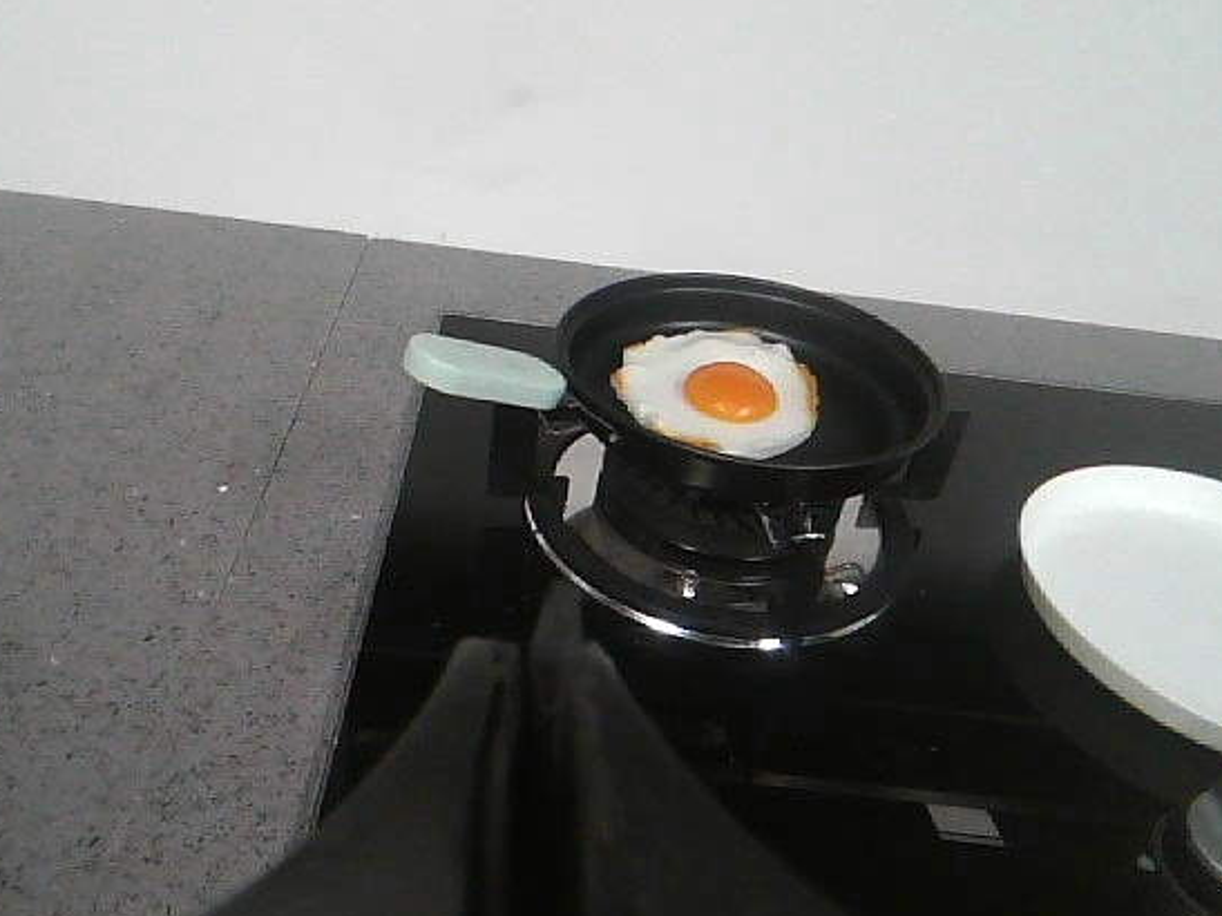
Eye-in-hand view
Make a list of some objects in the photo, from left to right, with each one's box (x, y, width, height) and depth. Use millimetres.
- black frying pan: [404, 275, 541, 230]; 488 mm
- fried egg: [612, 331, 206, 127]; 462 mm

